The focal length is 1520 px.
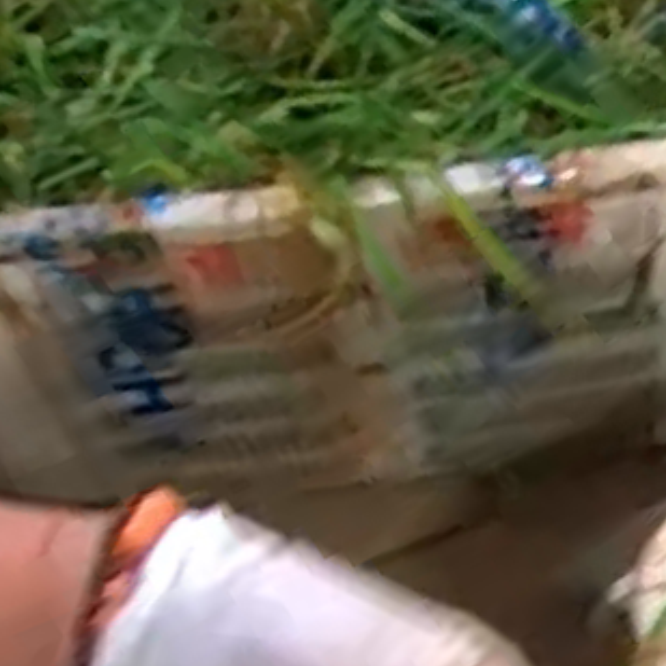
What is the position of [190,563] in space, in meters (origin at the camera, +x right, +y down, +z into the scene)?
(-0.039, 0.063, 0.430)

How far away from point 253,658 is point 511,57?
0.768m

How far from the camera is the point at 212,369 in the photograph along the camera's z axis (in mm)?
1115

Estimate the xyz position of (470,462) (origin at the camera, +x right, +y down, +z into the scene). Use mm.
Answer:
(109, 102, 1201)

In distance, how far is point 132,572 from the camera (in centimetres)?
42.8

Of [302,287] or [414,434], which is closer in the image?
[302,287]

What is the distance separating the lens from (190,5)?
131.5 centimetres

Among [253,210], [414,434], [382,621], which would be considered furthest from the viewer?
[414,434]

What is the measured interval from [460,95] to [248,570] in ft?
2.345

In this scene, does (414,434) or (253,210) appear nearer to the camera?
(253,210)

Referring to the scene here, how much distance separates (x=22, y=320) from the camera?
1069mm

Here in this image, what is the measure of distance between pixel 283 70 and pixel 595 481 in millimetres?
417

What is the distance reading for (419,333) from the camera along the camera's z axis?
1.079 metres

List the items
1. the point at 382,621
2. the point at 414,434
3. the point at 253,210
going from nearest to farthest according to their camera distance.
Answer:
the point at 382,621, the point at 253,210, the point at 414,434

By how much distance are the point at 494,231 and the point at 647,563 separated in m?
0.321

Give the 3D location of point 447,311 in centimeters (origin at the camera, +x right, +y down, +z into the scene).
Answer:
(8.0, -1.5, 105.8)

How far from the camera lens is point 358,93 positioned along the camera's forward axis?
1143mm

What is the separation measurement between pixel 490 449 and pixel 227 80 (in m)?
0.370

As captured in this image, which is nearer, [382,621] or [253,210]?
[382,621]

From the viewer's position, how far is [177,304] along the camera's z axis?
1055 millimetres

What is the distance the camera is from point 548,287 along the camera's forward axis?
1.032 m

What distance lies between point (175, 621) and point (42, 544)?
0.047 meters

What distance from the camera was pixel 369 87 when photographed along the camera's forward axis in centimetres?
114.0
